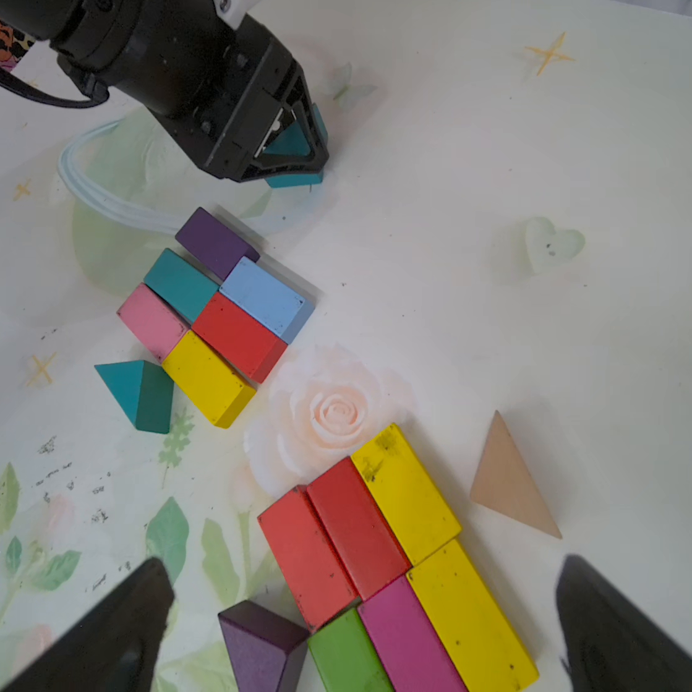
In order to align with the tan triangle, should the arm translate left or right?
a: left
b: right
b

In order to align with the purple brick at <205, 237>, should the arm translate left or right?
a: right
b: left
b

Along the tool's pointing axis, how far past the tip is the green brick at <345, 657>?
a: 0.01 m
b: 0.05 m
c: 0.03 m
b

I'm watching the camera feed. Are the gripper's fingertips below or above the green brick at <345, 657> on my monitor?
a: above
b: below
a

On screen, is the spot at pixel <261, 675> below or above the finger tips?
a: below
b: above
a

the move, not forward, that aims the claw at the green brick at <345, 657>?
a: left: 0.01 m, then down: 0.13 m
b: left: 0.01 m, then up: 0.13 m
a

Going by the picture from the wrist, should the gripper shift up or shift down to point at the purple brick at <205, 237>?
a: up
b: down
a

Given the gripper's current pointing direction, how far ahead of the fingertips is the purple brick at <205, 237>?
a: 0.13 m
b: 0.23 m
b

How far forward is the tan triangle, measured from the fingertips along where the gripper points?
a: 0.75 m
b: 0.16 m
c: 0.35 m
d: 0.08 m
d

